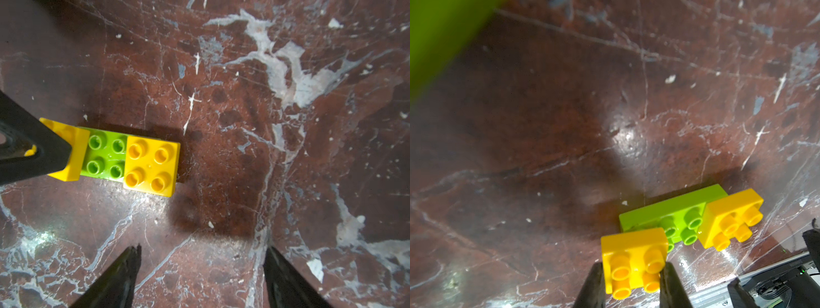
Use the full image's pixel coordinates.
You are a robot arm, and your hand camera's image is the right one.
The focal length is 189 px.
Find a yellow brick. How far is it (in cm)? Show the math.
Location: (634, 257)
Edge pixels: (604, 269), (666, 259)
Size in pixels = sqrt((666 - 604)**2 + (269 - 259)**2) = 63 px
True size ~ 2.8 cm
Distance from the camera = focal length * true size / size in pixels = 189 * 2.8 / 63 = 8.4 cm
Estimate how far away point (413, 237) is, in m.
0.070
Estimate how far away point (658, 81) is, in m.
0.066
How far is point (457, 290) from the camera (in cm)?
9.5
